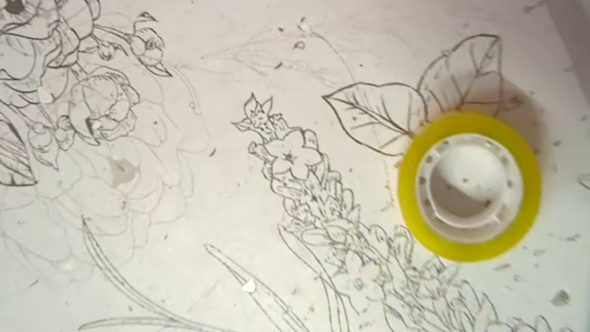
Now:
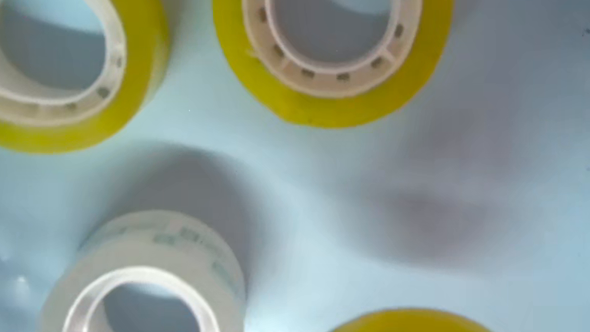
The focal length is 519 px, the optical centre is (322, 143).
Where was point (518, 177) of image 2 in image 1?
out of view
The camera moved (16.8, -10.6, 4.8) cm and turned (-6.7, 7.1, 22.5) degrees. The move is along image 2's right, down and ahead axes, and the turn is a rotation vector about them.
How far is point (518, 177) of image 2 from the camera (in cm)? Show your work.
In image 1: out of view, so can't triangulate
Depth by eye ≈ 13.5 cm
